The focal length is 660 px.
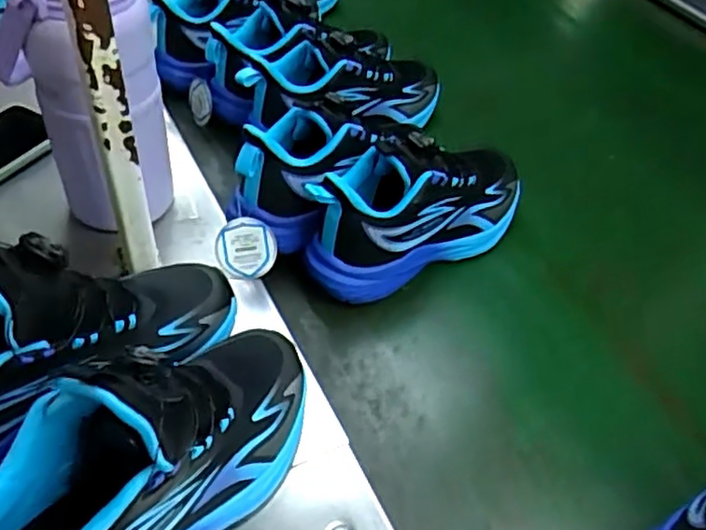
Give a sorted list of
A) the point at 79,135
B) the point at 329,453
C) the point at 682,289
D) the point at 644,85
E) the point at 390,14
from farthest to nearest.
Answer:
the point at 390,14 → the point at 644,85 → the point at 682,289 → the point at 79,135 → the point at 329,453

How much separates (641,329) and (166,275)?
15.08 inches

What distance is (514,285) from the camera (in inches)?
22.87

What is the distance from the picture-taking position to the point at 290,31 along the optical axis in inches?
26.16

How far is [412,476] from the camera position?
45.1cm

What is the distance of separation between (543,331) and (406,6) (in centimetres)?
60.0

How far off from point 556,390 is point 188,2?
1.867 ft

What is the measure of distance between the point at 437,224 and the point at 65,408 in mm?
325

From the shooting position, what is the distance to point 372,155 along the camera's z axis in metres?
0.54

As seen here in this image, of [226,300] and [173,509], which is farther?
[226,300]

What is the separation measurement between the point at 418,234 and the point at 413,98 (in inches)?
9.17

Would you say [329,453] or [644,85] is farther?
[644,85]

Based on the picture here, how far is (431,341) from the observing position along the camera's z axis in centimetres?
52.7

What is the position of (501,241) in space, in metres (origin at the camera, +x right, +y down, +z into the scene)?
(0.138, -0.022, 0.615)

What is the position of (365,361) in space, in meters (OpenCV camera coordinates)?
(0.010, 0.074, 0.508)

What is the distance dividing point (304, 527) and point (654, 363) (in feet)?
1.02

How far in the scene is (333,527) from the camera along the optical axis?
0.40m

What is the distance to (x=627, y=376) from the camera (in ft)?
1.71

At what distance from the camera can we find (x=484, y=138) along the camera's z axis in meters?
0.72

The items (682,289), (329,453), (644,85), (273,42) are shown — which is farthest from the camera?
(644,85)

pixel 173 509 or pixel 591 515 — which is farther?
pixel 591 515

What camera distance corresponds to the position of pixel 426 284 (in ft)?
1.89

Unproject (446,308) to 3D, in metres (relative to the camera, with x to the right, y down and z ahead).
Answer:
(0.079, 0.036, 0.556)
